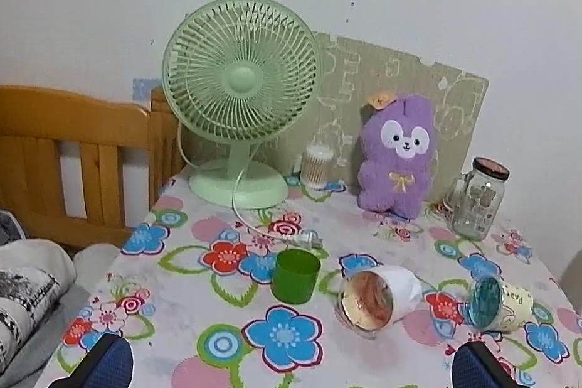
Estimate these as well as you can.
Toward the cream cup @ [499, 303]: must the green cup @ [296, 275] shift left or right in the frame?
right
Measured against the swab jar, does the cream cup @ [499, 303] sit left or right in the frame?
right
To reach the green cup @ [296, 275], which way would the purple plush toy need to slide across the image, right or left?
left
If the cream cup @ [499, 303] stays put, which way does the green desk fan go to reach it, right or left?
right
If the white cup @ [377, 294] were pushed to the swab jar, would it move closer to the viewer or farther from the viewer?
farther
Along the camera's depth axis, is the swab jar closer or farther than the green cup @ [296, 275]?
farther
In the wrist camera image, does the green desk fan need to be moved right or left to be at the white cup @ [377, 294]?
right
